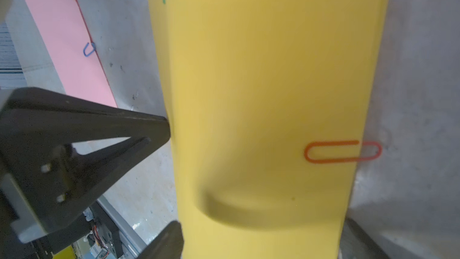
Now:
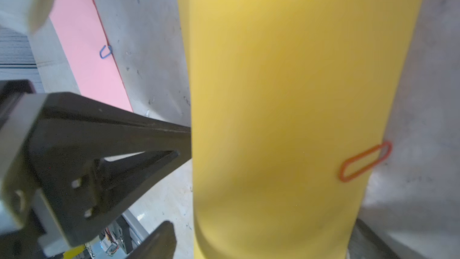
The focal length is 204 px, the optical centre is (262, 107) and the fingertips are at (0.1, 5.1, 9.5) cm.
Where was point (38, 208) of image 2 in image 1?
[9, 192]
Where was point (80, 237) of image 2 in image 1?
[54, 223]
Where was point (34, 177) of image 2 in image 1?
[3, 163]
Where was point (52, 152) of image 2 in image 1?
[19, 136]
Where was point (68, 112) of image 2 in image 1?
[34, 103]
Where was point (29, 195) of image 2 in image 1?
out of view
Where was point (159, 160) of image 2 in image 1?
[131, 148]
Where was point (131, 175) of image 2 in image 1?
[104, 164]
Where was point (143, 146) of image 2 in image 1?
[112, 133]
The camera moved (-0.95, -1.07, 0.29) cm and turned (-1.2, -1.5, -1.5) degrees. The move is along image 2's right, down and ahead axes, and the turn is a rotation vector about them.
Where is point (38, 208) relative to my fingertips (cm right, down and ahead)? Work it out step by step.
Same point in image 1: (9, 192)
Lens distortion: small
Without the rotation = (9, 192) rotated by (1.2, 1.5, 1.5) degrees = (22, 178)
Shift in y = 178 - 208 = -30 px
Pixels from centre = 178 - 107 = 71 px
Depth = (focal length * move down - pixels from centre * move ahead) / shift = (204 * (-1.07) - 71 * 0.29) / (-30) = (-218.28 - 20.59) / (-30) = -238.87 / (-30) = 8.0 cm
Right of the camera ≈ -8.8 cm
Down from the camera ≈ 3.6 cm
Offset = (right, down, depth) - fingertips = (-8.8, 3.6, 8.0) - (0.1, 5.1, 9.5) = (-8.9, -1.5, -1.5) cm
Is that point where the fingertips would close? no
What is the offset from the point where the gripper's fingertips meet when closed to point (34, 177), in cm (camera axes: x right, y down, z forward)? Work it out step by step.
Same point in image 1: (3, 163)
Lens distortion: small
Without the rotation = (3, 163) rotated by (1.2, 1.5, 1.5) degrees = (16, 150)
Shift in y = 150 - 177 = -27 px
Pixels from centre = 150 - 107 = 43 px
Depth = (focal length * move down - pixels from centre * move ahead) / shift = (204 * (-1.07) - 43 * 0.29) / (-27) = (-218.28 - 12.47) / (-27) = -230.75 / (-27) = 8.5 cm
Right of the camera ≈ -9.5 cm
Down from the camera ≈ 2.7 cm
Offset = (right, down, depth) - fingertips = (-9.5, 2.7, 8.5) - (0.1, 5.1, 9.5) = (-9.6, -2.4, -1.0) cm
Is that point where the fingertips would close? no
